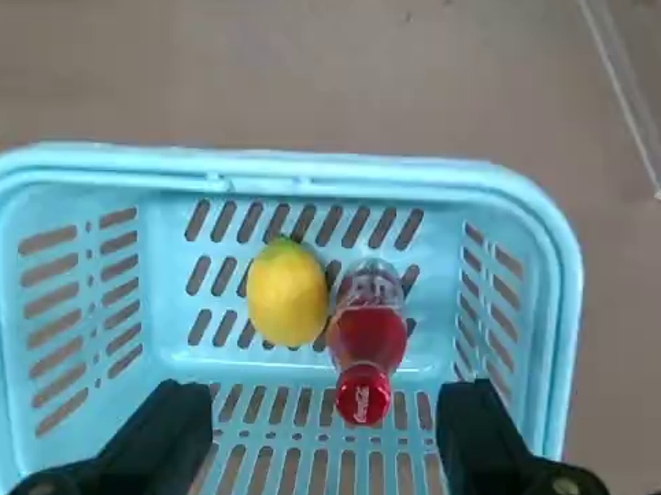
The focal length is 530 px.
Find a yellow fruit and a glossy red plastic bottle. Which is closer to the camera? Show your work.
Yellow fruit: at (287, 292), depth ≈ 39.2 cm
Glossy red plastic bottle: at (366, 342), depth ≈ 29.9 cm
Comparison: 29.9 < 39.2
Closer to the camera: glossy red plastic bottle
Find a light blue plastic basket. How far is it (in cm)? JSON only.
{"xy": [523, 303], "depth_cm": 29.1}
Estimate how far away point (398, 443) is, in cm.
38.1
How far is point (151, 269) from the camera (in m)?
0.441
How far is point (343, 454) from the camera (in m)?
0.375
